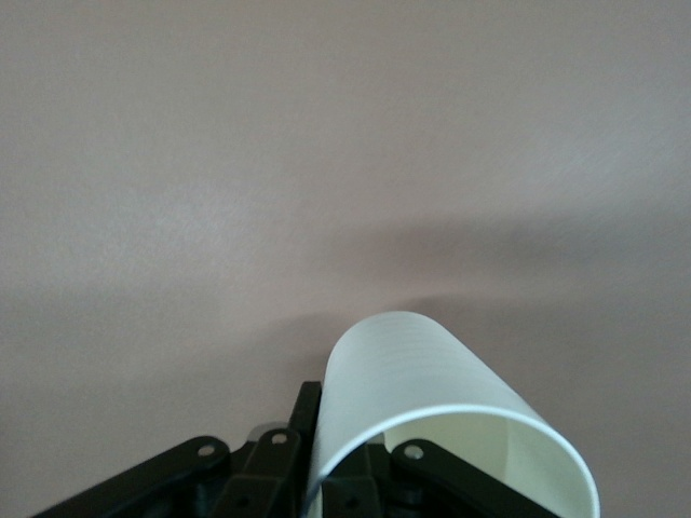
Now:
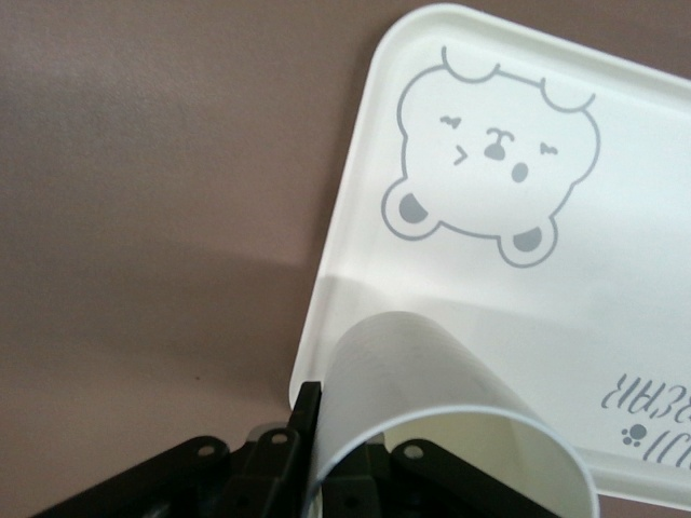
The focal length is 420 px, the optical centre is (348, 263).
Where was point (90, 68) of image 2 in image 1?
[582, 82]
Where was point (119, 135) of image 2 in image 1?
[616, 126]
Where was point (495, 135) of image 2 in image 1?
out of view
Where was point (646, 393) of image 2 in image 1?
out of view
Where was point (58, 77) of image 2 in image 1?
[560, 98]
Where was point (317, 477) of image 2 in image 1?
on the gripper
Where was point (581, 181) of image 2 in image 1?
out of view
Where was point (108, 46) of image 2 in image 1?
[592, 59]
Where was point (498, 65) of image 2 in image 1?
out of view
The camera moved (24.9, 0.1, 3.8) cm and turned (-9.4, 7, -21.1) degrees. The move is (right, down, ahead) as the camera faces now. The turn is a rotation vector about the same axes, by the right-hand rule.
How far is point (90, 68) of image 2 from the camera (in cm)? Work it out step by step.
In image 1: (582, 82)
Lens distortion: small
Without the rotation = (582, 82) rotated by (9.4, -7, 21.1) degrees = (593, 102)
Shift in x = 593 - 90 = 503 px
Pixels from centre = 593 - 348 = 245 px
Depth = (focal length · move right - pixels from centre · move ahead) / shift = (420 · 24.9 - 245 · 3.8) / 503 = (10458 - 931) / 503 = 9527 / 503 = 18.9 cm
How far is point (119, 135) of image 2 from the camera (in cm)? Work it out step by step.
In image 1: (616, 126)
Lens distortion: small
Without the rotation = (616, 126) rotated by (9.4, -7, 21.1) degrees = (602, 157)
Shift in x = 602 - 119 = 483 px
Pixels from centre = 602 - 348 = 254 px
Depth = (focal length · move right - pixels from centre · move ahead) / shift = (420 · 24.9 - 254 · 3.8) / 483 = (10458 - 965.2) / 483 = 9492.8 / 483 = 19.7 cm
